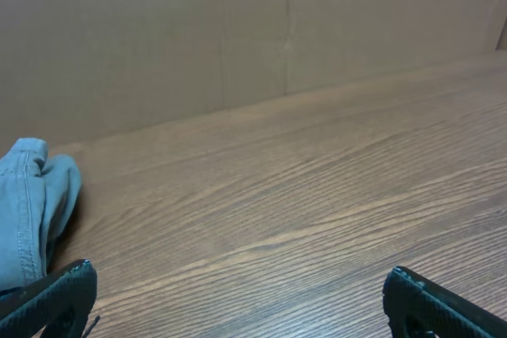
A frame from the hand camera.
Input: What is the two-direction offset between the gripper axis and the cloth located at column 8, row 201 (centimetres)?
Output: left 21.4, down 7.6
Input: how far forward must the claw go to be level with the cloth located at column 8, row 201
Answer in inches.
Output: 6.5
